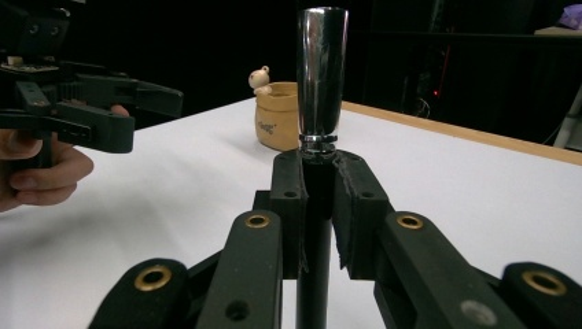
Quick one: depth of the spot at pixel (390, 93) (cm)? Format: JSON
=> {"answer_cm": 158.2}
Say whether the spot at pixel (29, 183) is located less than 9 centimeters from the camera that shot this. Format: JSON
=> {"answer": false}
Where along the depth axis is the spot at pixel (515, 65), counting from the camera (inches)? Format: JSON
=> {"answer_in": 54.9}
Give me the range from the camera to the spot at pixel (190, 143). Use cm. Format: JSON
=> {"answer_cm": 44.5}
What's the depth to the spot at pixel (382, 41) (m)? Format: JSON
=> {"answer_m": 1.426}
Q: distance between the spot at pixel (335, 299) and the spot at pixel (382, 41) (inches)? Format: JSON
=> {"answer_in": 57.6}
